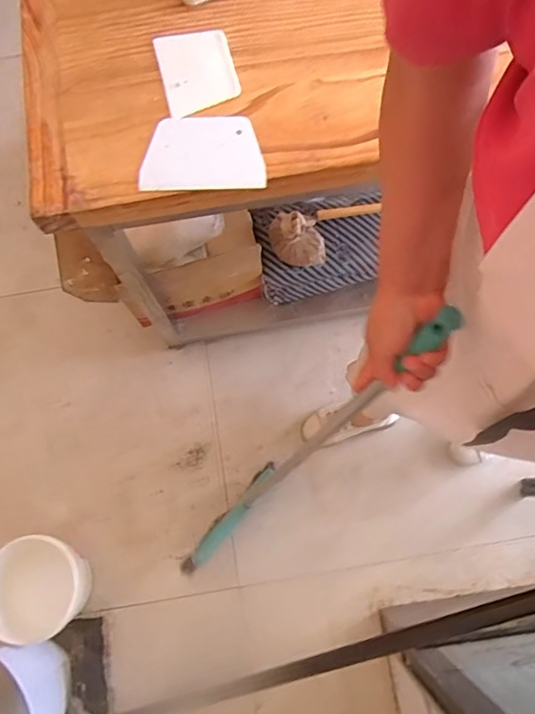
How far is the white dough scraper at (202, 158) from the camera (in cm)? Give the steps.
Endpoints: (138, 172), (266, 169)
Physical size: about 16.2 cm
Apparent size = sqrt((266 - 138)^2 + (172 - 169)^2) = 128 px
Focal length: about 510 px
Distance = focal length * physical size / apparent size = 510 * 16.2 / 128 = 64.5 cm
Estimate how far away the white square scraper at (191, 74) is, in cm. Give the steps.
Endpoints: (187, 33), (207, 108)
Physical size: about 10.2 cm
Apparent size = sqrt((207 - 187)^2 + (108 - 33)^2) = 78 px
Distance = focal length * physical size / apparent size = 510 * 10.2 / 78 = 66.7 cm
